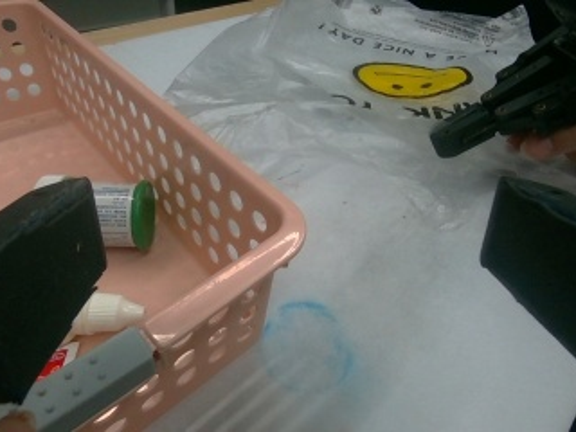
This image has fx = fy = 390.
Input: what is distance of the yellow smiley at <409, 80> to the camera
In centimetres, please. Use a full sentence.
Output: The yellow smiley at <409, 80> lies at roughly 42.2 cm from the camera.
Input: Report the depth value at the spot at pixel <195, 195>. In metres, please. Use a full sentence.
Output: From where the picture was taken, the spot at pixel <195, 195> is about 0.187 m away.
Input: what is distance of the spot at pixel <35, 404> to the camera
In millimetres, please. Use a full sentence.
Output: Relative to the camera, the spot at pixel <35, 404> sits at a depth of 87 mm.
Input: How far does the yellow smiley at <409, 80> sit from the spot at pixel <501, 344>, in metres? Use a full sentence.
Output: Measured in 3D, the distance from the spot at pixel <501, 344> to the yellow smiley at <409, 80> is 0.304 m.
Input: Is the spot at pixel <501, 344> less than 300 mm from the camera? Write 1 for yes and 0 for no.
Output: 1
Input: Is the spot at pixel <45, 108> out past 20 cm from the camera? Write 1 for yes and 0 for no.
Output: 1
